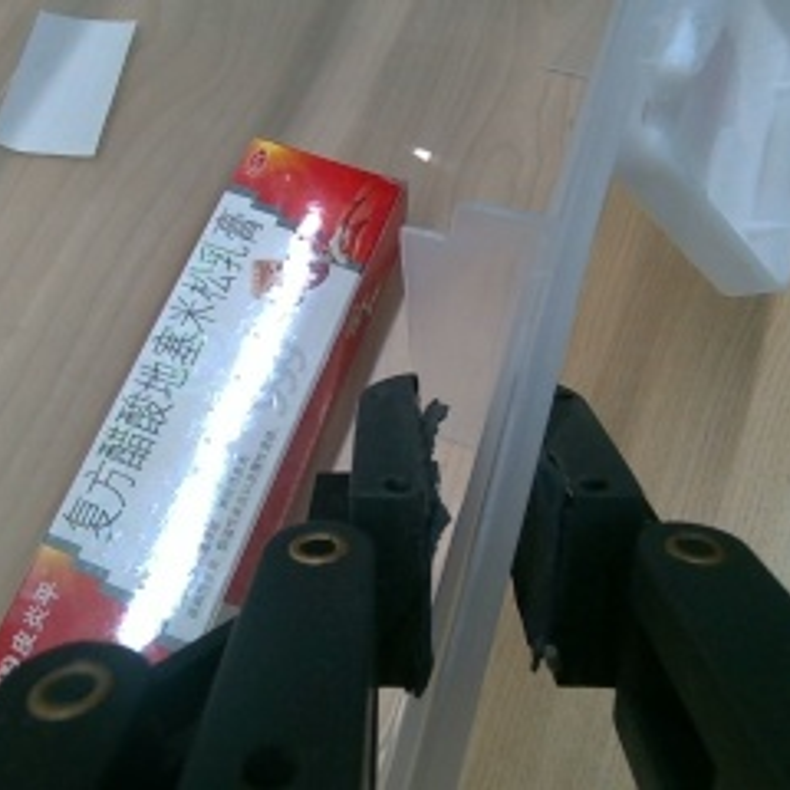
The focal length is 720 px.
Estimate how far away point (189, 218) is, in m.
0.199
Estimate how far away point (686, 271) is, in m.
0.189
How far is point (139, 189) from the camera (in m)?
0.203
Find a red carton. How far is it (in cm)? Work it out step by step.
Pixel: (179, 495)
Opposite edges: (113, 409), (292, 502)
Span in pixels = √((292 - 113)² + (502 - 409)²) = 202 px
True span ≈ 4.7 cm
Depth = focal length × true span / span in pixels = 720 × 4.7 / 202 = 16.8 cm
